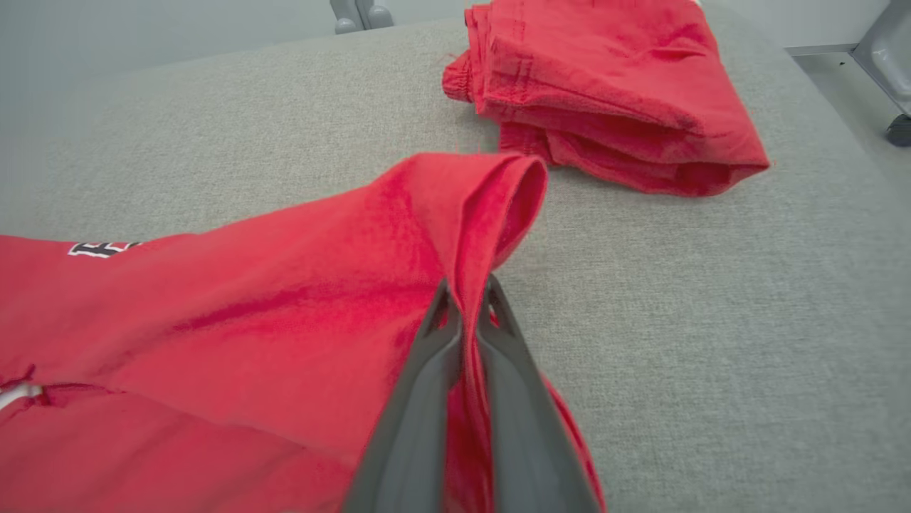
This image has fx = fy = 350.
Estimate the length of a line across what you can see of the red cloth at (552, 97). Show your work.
Real size ≈ 14.1 cm
Edge pixels: (452, 97), (738, 97)
Size in the image = 738 - 452 = 286 px
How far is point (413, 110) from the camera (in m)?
0.24
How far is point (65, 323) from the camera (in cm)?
16.4
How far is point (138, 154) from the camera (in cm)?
25.7
